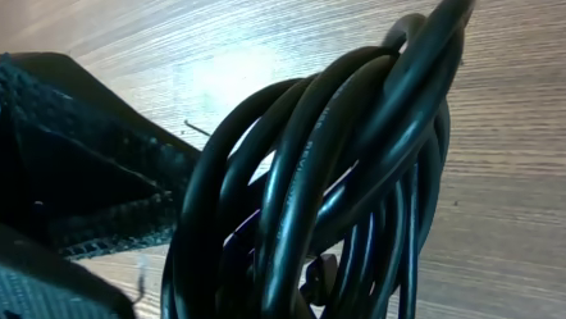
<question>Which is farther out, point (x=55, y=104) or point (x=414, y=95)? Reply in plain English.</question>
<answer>Depth comparison of point (x=55, y=104) and point (x=414, y=95): the farther is point (x=55, y=104).</answer>
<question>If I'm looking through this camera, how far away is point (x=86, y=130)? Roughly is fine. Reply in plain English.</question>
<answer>The estimated depth of point (x=86, y=130) from the camera is 109 millimetres.</answer>
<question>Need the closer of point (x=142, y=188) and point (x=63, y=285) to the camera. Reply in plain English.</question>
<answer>Of the two, point (x=142, y=188) and point (x=63, y=285), the one nearest the camera is point (x=63, y=285).</answer>
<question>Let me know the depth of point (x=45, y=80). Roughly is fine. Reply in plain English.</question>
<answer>In camera coordinates, point (x=45, y=80) has a depth of 109 millimetres.</answer>
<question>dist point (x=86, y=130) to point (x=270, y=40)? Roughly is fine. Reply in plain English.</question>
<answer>Point (x=270, y=40) lies at a distance from point (x=86, y=130) of about 244 millimetres.</answer>
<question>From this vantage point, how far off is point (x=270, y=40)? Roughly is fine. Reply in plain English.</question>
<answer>The estimated depth of point (x=270, y=40) from the camera is 333 millimetres.</answer>
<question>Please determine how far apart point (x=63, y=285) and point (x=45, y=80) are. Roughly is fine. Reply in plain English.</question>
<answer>Taking depth into account, point (x=63, y=285) and point (x=45, y=80) are 70 millimetres apart.</answer>
